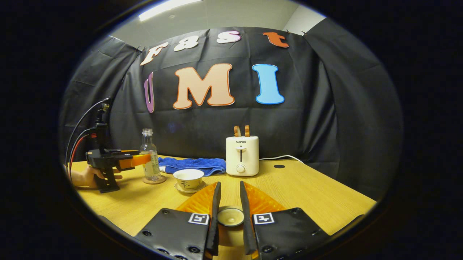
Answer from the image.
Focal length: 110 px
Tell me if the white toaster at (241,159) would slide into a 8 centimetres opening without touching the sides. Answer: no
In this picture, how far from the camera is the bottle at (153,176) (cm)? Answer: about 30.1 centimetres
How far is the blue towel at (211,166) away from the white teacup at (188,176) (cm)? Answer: about 17.2 centimetres
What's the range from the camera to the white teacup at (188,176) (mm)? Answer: about 285 millimetres
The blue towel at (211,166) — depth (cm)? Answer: about 45.2 centimetres
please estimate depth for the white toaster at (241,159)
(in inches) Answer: about 16.0 inches
